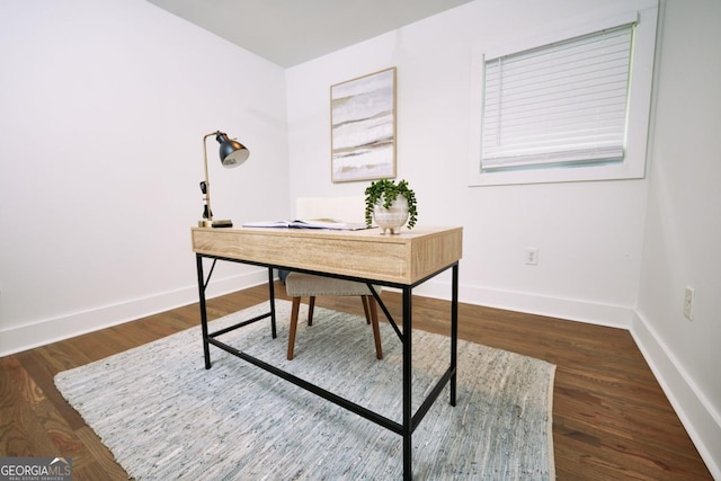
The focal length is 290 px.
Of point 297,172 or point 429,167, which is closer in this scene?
point 429,167

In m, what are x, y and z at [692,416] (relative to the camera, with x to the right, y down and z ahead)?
(1.23, 0.65, 1.09)

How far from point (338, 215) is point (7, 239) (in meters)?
1.97

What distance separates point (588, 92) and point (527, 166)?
0.56 metres

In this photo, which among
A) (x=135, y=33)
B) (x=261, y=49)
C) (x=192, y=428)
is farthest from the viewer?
(x=261, y=49)

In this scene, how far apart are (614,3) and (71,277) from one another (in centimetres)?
394

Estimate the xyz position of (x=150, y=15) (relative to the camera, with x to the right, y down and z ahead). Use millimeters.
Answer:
(-1632, -1750, 2275)

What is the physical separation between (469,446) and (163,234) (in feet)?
8.49

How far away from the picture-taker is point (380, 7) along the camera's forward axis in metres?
2.33

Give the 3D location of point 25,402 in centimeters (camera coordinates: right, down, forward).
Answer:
(-149, 72, 130)

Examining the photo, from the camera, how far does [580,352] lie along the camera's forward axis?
1675 mm

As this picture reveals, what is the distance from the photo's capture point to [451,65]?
241 centimetres

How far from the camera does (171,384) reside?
4.67 feet

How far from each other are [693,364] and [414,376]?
111 centimetres

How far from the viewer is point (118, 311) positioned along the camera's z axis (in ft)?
7.19

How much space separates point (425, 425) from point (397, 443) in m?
0.14

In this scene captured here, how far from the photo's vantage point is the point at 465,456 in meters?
0.98

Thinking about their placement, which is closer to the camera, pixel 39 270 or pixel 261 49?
pixel 39 270

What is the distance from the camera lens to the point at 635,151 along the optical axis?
6.06 feet

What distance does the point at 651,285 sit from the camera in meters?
1.70

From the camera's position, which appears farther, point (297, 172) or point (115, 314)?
point (297, 172)

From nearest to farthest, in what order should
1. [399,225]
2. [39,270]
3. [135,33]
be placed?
[399,225], [39,270], [135,33]

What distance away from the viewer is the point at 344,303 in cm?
255
